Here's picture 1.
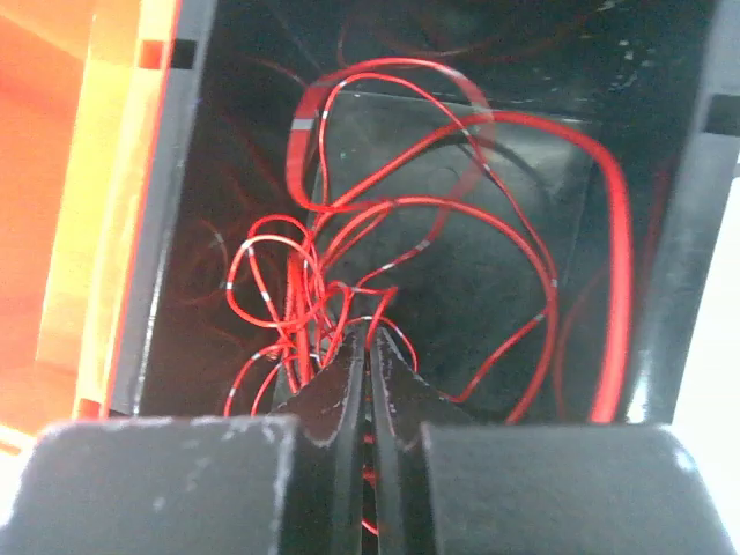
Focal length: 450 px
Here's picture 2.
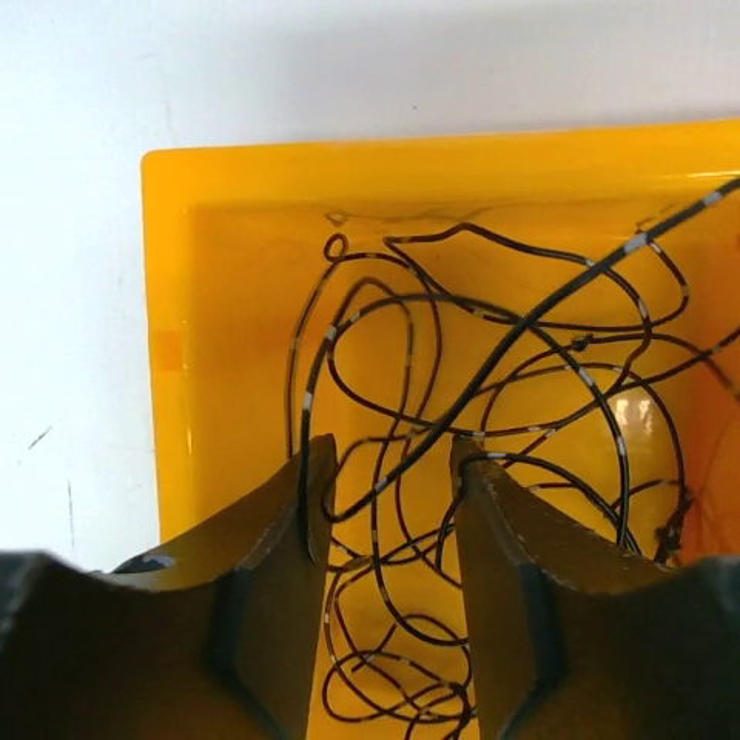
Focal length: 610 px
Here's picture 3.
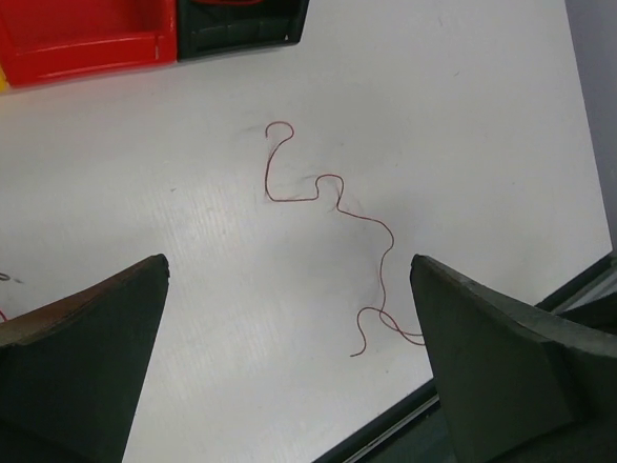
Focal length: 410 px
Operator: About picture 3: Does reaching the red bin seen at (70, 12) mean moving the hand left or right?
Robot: left
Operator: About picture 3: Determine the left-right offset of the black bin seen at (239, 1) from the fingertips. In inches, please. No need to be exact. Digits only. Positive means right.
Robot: -2
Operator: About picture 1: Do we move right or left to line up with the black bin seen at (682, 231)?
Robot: right
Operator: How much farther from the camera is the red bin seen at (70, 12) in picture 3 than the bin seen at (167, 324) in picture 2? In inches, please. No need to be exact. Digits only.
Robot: 8
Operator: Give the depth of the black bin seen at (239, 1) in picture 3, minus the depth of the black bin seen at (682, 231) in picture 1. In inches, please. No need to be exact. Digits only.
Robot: 11
